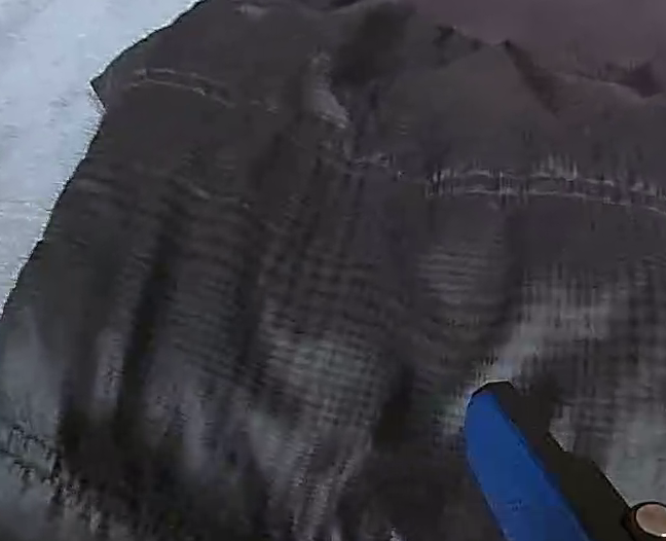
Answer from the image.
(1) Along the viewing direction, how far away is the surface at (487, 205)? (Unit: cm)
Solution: 17.3 centimeters from the camera.
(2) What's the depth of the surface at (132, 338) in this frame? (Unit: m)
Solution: I'd say 0.138 meters.
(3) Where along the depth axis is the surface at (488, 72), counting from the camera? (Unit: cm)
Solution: About 22.3 centimeters.
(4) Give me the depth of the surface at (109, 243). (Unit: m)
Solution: Roughly 0.150 meters.
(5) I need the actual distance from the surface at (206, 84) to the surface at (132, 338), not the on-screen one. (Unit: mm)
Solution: approx 89 millimeters
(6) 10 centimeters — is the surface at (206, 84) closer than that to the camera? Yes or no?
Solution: no
